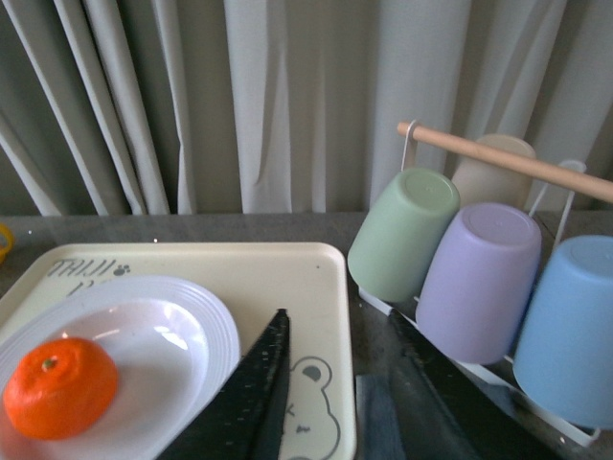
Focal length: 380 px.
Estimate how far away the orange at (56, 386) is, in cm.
28.5
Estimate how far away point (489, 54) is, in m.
0.395
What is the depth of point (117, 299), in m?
0.377
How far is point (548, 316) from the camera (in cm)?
23.2
